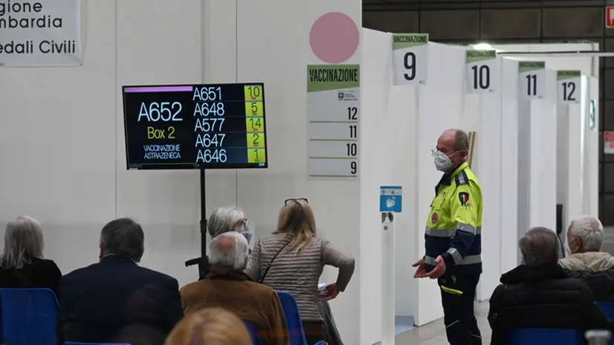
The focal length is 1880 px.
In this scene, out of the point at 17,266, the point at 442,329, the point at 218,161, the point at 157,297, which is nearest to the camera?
the point at 157,297

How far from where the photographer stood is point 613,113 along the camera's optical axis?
35.2m

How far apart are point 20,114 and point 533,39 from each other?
1997 cm

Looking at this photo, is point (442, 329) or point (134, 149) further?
point (442, 329)

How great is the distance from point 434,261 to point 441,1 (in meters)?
22.9

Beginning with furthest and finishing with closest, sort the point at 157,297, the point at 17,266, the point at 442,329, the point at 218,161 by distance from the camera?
the point at 442,329, the point at 218,161, the point at 17,266, the point at 157,297

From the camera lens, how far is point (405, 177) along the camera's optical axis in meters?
15.5

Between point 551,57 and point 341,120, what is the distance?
39.2 feet

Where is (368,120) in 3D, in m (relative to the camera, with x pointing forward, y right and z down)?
(13.59, 0.44, -0.37)

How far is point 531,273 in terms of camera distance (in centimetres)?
747

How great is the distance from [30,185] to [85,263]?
70 centimetres

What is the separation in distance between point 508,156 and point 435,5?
1461 cm

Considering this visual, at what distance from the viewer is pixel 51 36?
13.4 meters

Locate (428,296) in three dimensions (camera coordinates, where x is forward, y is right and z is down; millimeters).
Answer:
(15953, 1031, 1050)

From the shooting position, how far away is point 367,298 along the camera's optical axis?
1379 centimetres

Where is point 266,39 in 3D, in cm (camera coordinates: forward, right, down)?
(1309, -28, -93)

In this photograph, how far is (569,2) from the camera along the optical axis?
108ft

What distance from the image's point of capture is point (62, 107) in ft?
44.9

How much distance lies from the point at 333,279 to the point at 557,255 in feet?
19.0

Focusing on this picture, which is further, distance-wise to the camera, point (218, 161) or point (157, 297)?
point (218, 161)

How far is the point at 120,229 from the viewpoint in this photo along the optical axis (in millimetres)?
7715

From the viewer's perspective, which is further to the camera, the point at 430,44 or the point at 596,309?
the point at 430,44

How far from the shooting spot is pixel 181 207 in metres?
13.5
